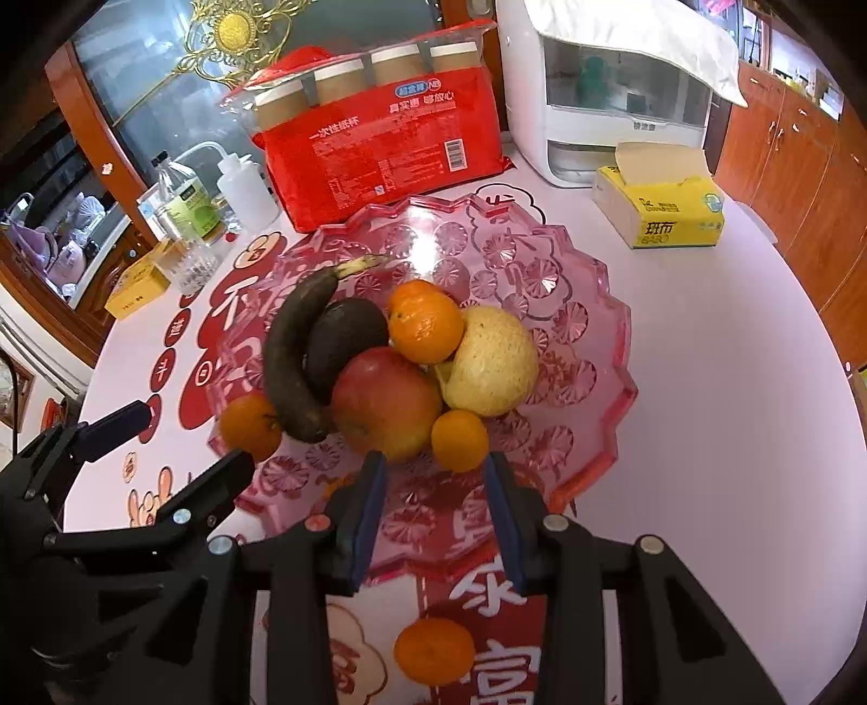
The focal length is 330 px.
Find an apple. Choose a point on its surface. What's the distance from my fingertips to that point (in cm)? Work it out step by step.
Where the fingertips would meet: at (437, 464), depth ≈ 12.9 cm
Apple: at (386, 405), depth ≈ 17.6 cm
Forward = object depth - fingertip depth = 17.6 - 12.9 = 4.7 cm
Right of the fingertips ≈ -2.7 cm
Down from the fingertips ≈ -1.9 cm
Distance = sqrt(forward^2 + right^2 + down^2) = sqrt(4.7^2 + (-2.7)^2 + (-1.9)^2) = 5.7 cm
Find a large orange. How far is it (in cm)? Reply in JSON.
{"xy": [248, 422], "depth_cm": 15.6}
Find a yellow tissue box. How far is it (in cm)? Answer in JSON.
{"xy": [660, 197], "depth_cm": 23.7}
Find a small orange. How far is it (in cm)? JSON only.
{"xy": [434, 649], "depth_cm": 12.8}
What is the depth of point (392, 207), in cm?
25.2
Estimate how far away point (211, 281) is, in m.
0.38
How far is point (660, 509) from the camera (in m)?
0.17
